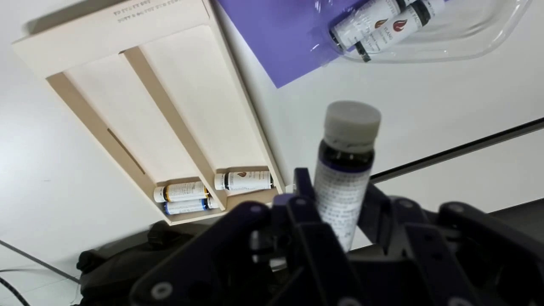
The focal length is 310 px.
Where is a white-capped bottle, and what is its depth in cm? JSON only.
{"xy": [347, 178], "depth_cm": 13.1}
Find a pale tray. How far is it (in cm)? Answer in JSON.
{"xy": [101, 40], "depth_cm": 27.1}
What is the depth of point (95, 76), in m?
0.314
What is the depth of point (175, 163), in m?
0.406
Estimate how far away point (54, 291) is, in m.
0.633
